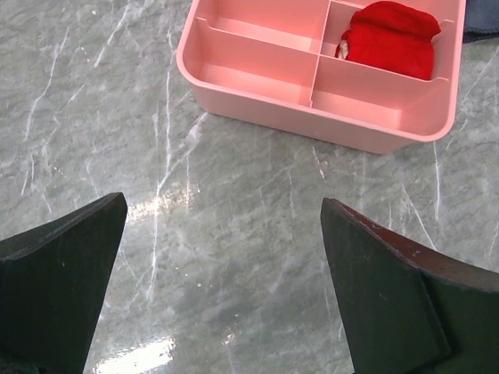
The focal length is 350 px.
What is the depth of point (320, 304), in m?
0.33
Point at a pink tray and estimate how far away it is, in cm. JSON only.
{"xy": [272, 9], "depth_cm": 35.5}
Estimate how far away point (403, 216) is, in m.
0.35
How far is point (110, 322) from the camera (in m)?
0.32
